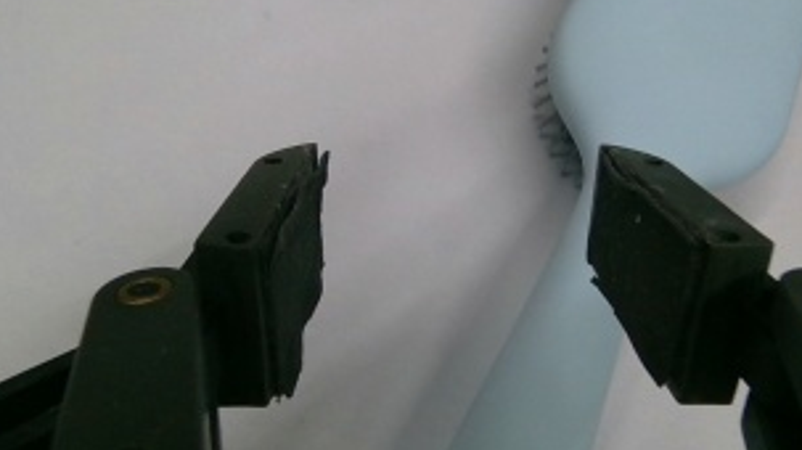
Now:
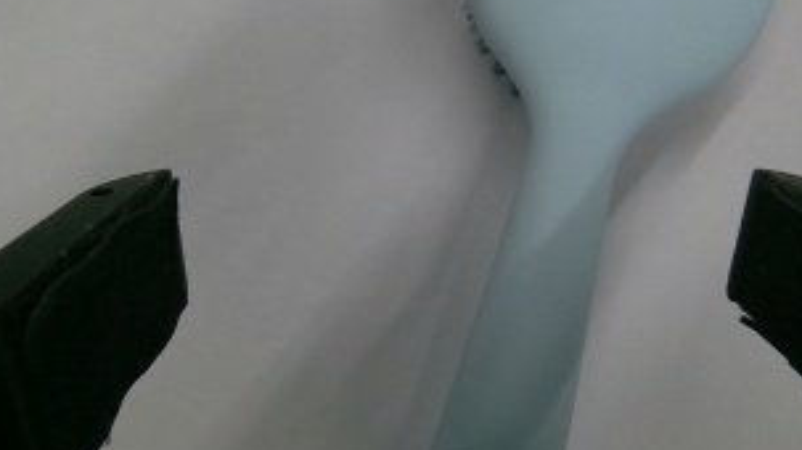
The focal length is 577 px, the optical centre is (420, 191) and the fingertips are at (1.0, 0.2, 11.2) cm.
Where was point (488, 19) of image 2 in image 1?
[565, 77]
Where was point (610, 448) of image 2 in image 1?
out of view
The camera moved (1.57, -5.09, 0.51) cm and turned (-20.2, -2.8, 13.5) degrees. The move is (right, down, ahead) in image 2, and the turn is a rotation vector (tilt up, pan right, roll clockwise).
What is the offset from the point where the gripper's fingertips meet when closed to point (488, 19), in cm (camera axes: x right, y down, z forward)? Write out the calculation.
In image 1: (565, 77)
Lens distortion: small
With the camera's turn undone = (565, 77) rotated by (20.2, 2.8, -13.5) degrees = (559, -205)
Parallax in y = -205 - 19 = -224 px
Pixels from centre = -205 - 191 = -396 px
Depth = (focal length · move down - pixels from centre · move ahead) / parallax = (577 · (-5.09) - (-396) · 0.51) / (-224) = (-2936.93 - (-201.96)) / (-224) = -2734.97 / (-224) = 12.2 cm
Right of the camera = (x - centre x) · depth / focal length = (488 - 420) · 12.2 / 577 = 1.4 cm
Down from the camera = (y - centre y) · depth / focal length = (19 - 191) · 12.2 / 577 = -3.6 cm
Offset = (right, down, depth) - fingertips = (1.4, -3.6, 12.2) - (1.0, 0.2, 11.2) = (0.4, -3.8, 1.0) cm
Between the fingers? no
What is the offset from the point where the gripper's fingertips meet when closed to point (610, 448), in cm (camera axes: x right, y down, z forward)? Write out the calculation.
In image 1: out of view, so can't triangulate
Estimated depth ≈ 14.7 cm
Right of the camera = (x - centre x) · depth / focal length = (610 - 420) · 14.7 / 577 = 4.8 cm
Down from the camera = (y - centre y) · depth / focal length = (448 - 191) · 14.7 / 577 = 6.5 cm
Offset = (right, down, depth) - fingertips = (4.8, 6.5, 14.7) - (1.0, 0.2, 11.2) = (3.8, 6.3, 3.5) cm
Between the fingers? no
